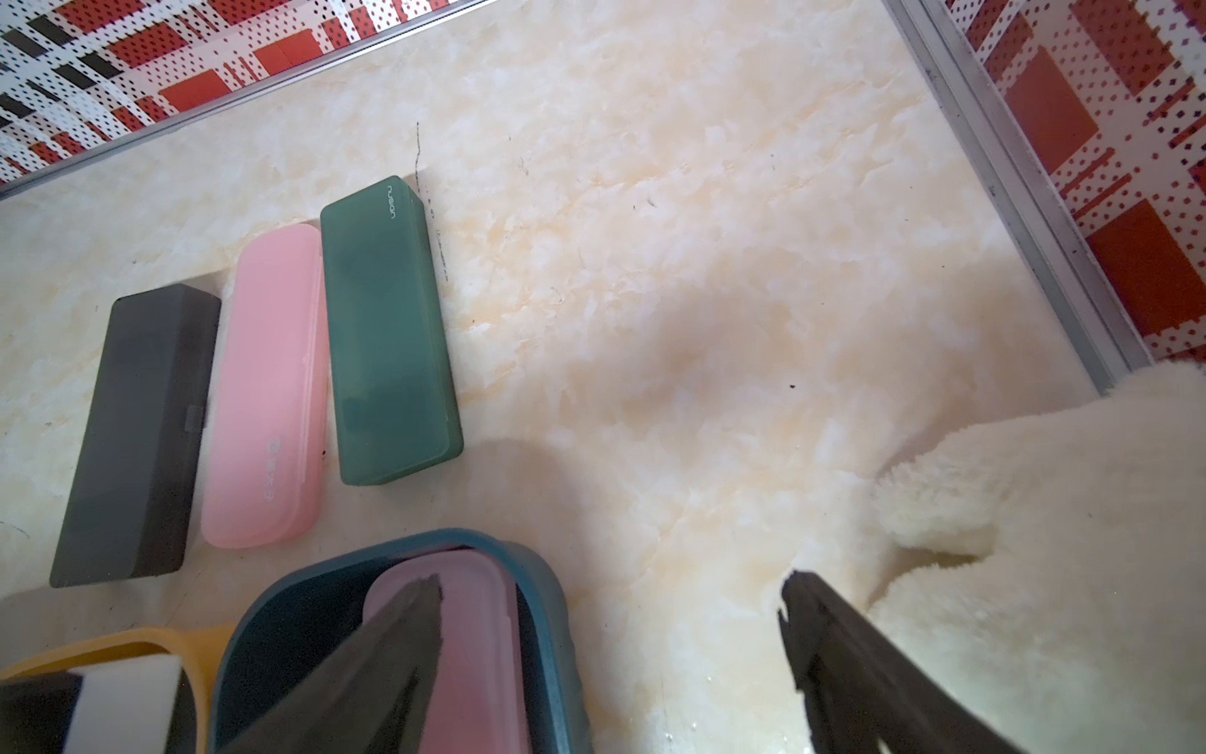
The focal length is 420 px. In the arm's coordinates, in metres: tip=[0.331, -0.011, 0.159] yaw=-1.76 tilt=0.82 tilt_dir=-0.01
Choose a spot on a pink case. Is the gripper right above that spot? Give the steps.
Pink case: pixel (267, 386)
Going straight down, the gripper lands at: (667, 567)
Error right in the image: about -0.282 m
Error up in the image: about 0.107 m
Image right, in the arm's axes = (cos(yaw), sin(yaw)) = (cos(-1.76), sin(-1.76)) = (-0.188, -0.982)
Image up, in the arm's axes = (-sin(yaw), cos(yaw)) = (0.982, -0.188)
Move = error right * image right + error up * image up = -0.282 * (-0.188, -0.982) + 0.107 * (0.982, -0.188) = (0.158, 0.257) m
Goal = tip + move = (0.331, -0.011) + (0.158, 0.257) = (0.489, 0.246) m
Distance to move = sqrt(0.158^2 + 0.257^2) = 0.302 m
Lined up (within 0.02 m)? 0.302 >= 0.02, so no
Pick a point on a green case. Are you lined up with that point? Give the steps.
Green case: pixel (389, 332)
Going straight down, the gripper lands at: (667, 567)
Error right in the image: about -0.180 m
Error up in the image: about 0.133 m
Image right, in the arm's axes = (cos(yaw), sin(yaw)) = (cos(-1.76), sin(-1.76)) = (-0.188, -0.982)
Image up, in the arm's axes = (-sin(yaw), cos(yaw)) = (0.982, -0.188)
Move = error right * image right + error up * image up = -0.180 * (-0.188, -0.982) + 0.133 * (0.982, -0.188) = (0.164, 0.152) m
Goal = tip + move = (0.331, -0.011) + (0.164, 0.152) = (0.495, 0.141) m
Distance to move = sqrt(0.164^2 + 0.152^2) = 0.224 m
Lined up (within 0.02 m)? 0.224 >= 0.02, so no
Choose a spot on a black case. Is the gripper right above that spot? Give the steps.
Black case: pixel (140, 431)
Going straight down, the gripper lands at: (667, 567)
Error right in the image: about -0.372 m
Error up in the image: about 0.076 m
Image right, in the arm's axes = (cos(yaw), sin(yaw)) = (cos(-1.76), sin(-1.76)) = (-0.188, -0.982)
Image up, in the arm's axes = (-sin(yaw), cos(yaw)) = (0.982, -0.188)
Move = error right * image right + error up * image up = -0.372 * (-0.188, -0.982) + 0.076 * (0.982, -0.188) = (0.145, 0.351) m
Goal = tip + move = (0.331, -0.011) + (0.145, 0.351) = (0.476, 0.340) m
Distance to move = sqrt(0.145^2 + 0.351^2) = 0.380 m
Lined up (within 0.02 m)? 0.380 >= 0.02, so no
